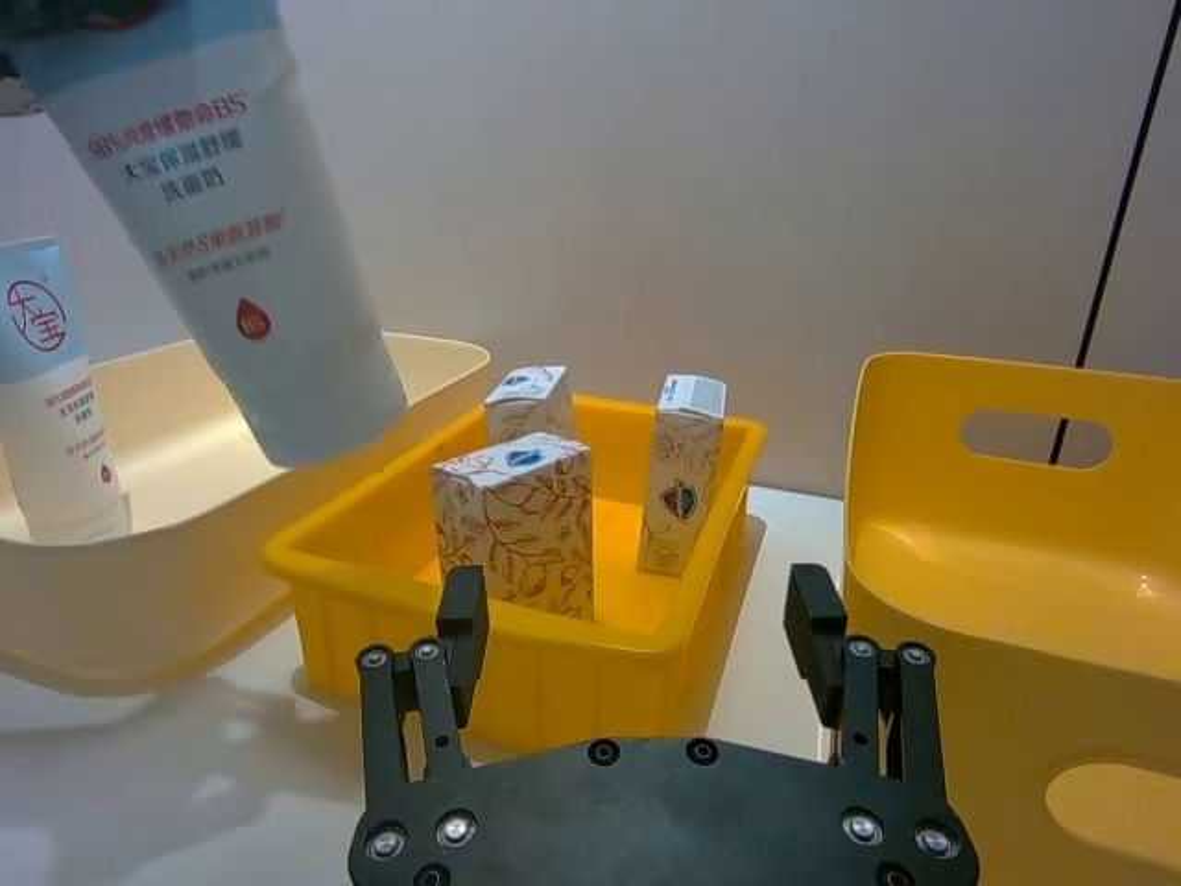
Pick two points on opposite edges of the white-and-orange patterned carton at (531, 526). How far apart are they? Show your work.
Physical size ≈ 6.9 cm
Opposite edges: (436, 528), (591, 525)
Size in pixels = √((591 - 436)² + (528 - 525)²) = 155 px
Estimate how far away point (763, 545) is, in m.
0.46
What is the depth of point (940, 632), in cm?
18.1
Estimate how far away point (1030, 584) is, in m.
0.42
